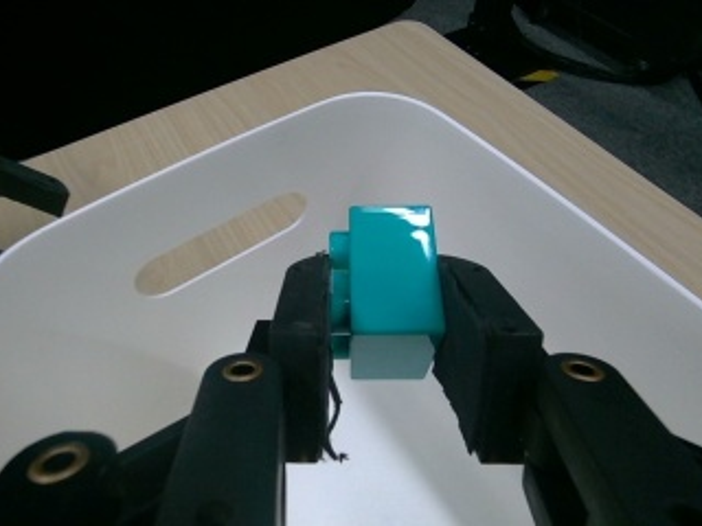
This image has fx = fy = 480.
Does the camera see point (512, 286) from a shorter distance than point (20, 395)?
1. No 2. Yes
1
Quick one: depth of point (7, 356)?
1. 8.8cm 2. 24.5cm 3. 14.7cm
3
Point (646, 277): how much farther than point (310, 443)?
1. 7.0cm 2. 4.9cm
1
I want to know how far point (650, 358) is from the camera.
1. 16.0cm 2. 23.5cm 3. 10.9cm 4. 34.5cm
1
